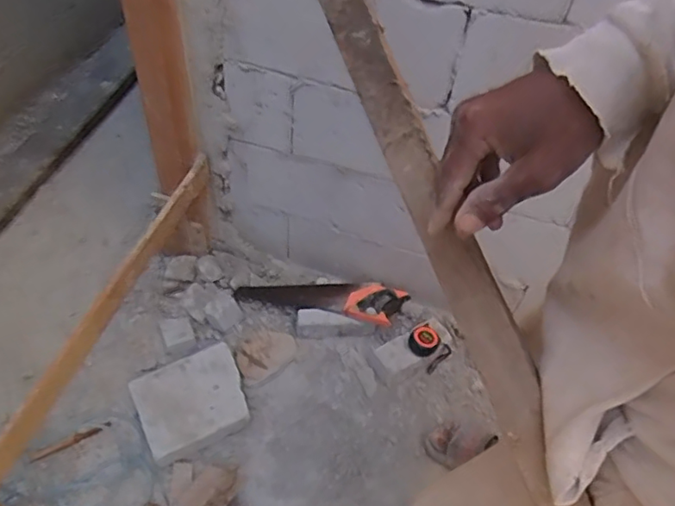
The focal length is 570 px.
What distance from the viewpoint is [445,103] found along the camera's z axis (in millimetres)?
1116

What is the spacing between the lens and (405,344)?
1.428 m

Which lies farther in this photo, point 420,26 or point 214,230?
point 214,230

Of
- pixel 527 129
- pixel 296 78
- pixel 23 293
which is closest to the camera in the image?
pixel 527 129

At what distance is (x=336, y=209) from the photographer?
4.772 ft

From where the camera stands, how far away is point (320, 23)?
3.815 feet

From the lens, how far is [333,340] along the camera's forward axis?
1489 millimetres

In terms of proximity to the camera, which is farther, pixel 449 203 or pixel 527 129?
pixel 449 203

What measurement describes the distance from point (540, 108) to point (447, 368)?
118.4cm

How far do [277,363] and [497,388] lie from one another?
1.007 metres

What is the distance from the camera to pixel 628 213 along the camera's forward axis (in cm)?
39.3

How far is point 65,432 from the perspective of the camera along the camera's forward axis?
124.1 centimetres

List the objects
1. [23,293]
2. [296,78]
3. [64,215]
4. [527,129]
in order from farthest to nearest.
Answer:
[64,215] → [23,293] → [296,78] → [527,129]

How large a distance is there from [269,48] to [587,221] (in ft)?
2.740

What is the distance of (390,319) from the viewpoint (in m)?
1.471

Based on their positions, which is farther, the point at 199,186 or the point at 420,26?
the point at 199,186

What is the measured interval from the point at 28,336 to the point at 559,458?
148.5 centimetres

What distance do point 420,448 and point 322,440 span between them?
229mm

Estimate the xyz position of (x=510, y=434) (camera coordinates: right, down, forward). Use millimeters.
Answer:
(138, 146, 471)

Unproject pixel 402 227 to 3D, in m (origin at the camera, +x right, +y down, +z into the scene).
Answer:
(0.160, -0.065, 1.463)

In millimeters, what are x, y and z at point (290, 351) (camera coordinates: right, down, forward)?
(-121, 252, 1455)

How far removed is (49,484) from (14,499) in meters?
0.072

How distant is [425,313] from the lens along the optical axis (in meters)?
1.555
